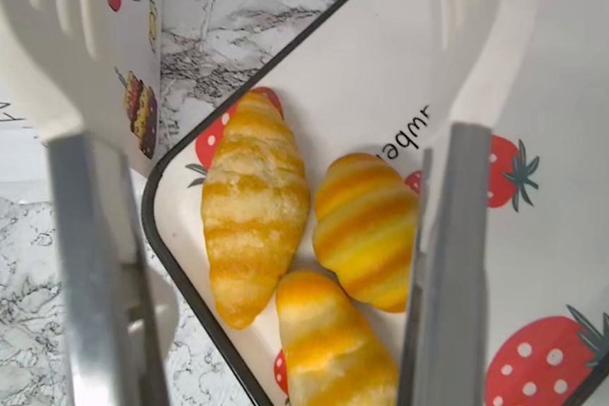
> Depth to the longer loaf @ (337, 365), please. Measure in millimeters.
252 mm
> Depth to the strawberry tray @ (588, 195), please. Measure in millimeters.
293 mm
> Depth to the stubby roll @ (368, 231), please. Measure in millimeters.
261 mm
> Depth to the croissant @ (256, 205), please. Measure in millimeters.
281 mm
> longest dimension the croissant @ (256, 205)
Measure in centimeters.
14.0 cm
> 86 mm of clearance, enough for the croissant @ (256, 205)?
yep
